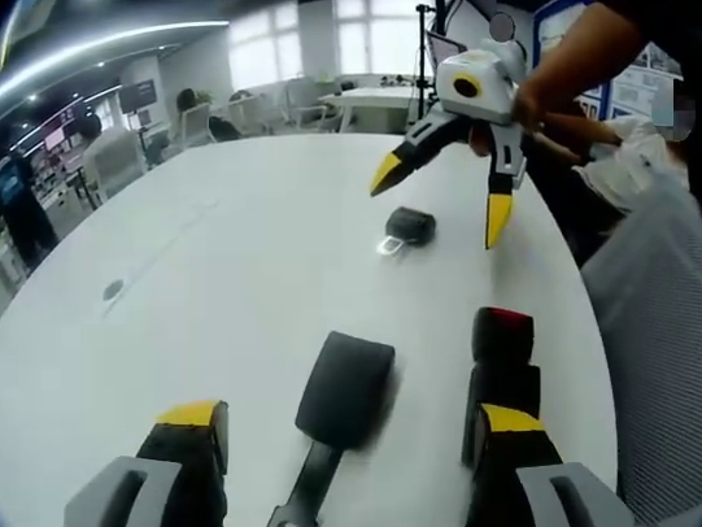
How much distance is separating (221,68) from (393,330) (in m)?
5.160

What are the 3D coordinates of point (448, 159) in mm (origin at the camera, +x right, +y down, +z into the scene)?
(222, -240, 570)

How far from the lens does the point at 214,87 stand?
137.73 inches

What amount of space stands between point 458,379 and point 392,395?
5.4cm

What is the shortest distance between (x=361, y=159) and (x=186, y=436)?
58.0 cm

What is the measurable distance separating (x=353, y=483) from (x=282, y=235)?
0.291 m

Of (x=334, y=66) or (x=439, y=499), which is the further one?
(x=334, y=66)

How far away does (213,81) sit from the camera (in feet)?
11.330

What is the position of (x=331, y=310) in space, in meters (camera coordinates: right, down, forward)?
(-0.018, 0.043, 0.248)

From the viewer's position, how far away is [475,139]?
259mm

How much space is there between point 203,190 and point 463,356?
1.806ft

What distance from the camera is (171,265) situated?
0.312 metres

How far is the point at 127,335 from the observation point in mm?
222

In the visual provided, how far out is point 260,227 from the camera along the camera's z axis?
1.196ft

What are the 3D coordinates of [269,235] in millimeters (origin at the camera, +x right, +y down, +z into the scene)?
(-107, -37, 349)

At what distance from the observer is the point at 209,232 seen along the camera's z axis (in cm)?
36.6

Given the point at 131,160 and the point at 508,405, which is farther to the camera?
the point at 131,160

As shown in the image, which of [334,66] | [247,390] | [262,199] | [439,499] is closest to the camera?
[439,499]

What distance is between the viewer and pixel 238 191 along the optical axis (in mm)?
471

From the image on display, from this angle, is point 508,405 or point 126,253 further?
point 126,253

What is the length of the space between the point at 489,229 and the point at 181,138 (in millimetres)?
3157

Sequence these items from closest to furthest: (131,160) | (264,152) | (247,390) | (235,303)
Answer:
(247,390) < (235,303) < (264,152) < (131,160)

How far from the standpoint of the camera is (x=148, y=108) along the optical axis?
2817 mm
